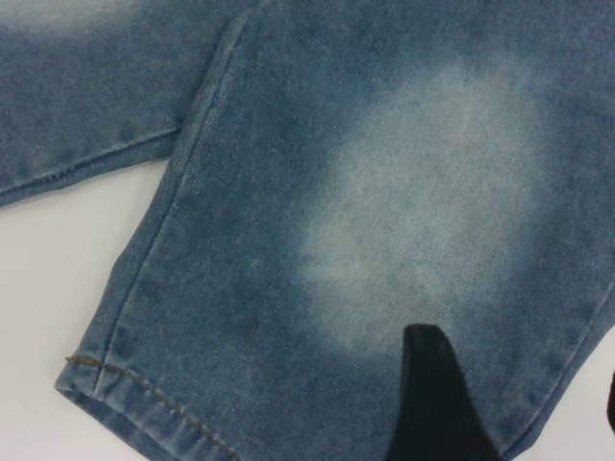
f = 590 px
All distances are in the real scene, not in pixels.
how far the point at 8,423 from the point at 493,73
Answer in a sentence.
Answer:
The point at 8,423 and the point at 493,73 sit about 28.7 cm from each other.
Can you estimate how far the point at 12,401 is from the point at 498,429? Answer in a sentence.
Answer:
A string stretched from the point at 498,429 to the point at 12,401 would measure 23.0 cm.
How far away from the viewer does the point at 276,351 sit? Answer in a sentence.
Answer:
From the lens, the point at 276,351 is about 28.5 cm away.
From the point at 176,378, how far is the point at 276,351? Answer in a sentence.
Answer:
Measured point to point, the point at 176,378 and the point at 276,351 are 4.9 cm apart.
What distance separates the point at 176,378 from the camera? Tell me briefly.
Answer:
The depth of the point at 176,378 is 28.3 cm.
what depth is the point at 322,149 at
Answer in a sentence.
Answer:
The distance between the lens and the point at 322,149 is 28.7 cm.
